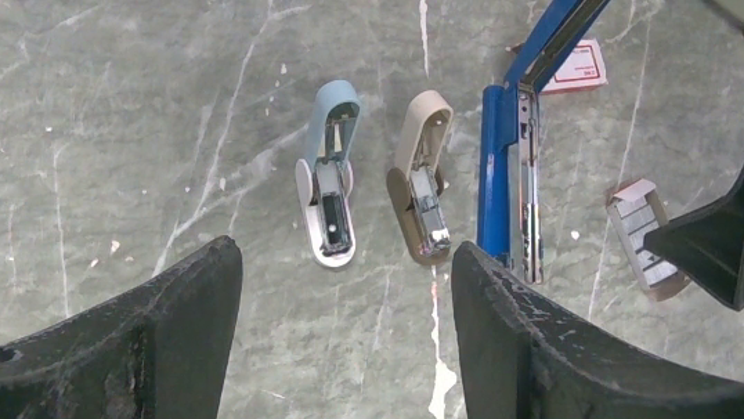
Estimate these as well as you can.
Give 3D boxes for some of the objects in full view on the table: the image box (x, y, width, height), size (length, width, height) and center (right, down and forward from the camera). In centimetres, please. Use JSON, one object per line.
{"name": "light blue stapler", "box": [296, 80, 65, 188], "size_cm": [9.2, 3.1, 7.0], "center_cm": [-2.1, -1.5, 33.5]}

